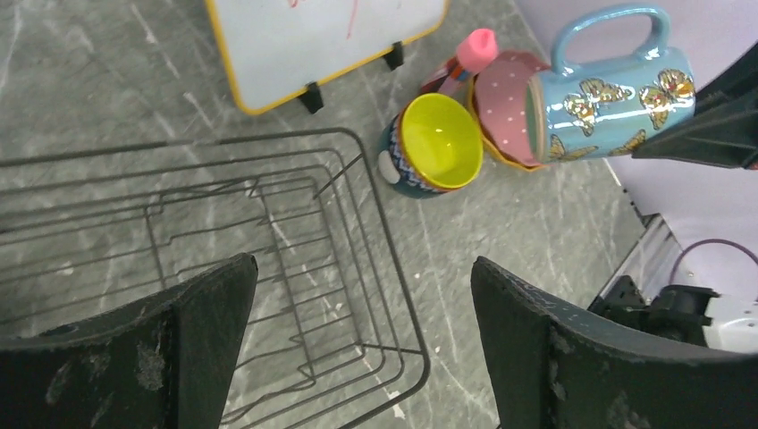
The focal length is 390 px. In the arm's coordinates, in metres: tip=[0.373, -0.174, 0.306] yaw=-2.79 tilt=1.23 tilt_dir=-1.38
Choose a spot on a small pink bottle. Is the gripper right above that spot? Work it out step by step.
Small pink bottle: at (477, 49)
Spot straight below the gripper: (253, 308)
Gap right in the picture ≈ 0.205 m
Gap up in the picture ≈ 0.300 m
Picture right, in the arm's axes = (cos(yaw), sin(yaw)) = (cos(-2.79), sin(-2.79)) = (-0.939, -0.344)
Picture up, in the arm's axes = (-sin(yaw), cos(yaw)) = (0.344, -0.939)
Move = gap right × picture right + gap up × picture up = 0.205 × (-0.939, -0.344) + 0.300 × (0.344, -0.939) = (-0.089, -0.352) m
Target = tip + move = (0.373, -0.174) + (-0.089, -0.352) = (0.284, -0.526) m
Distance to move = √((-0.089)² + (-0.352)²) = 0.363 m
Lined up (within 0.02 m)? 0.363 ≥ 0.02, so no
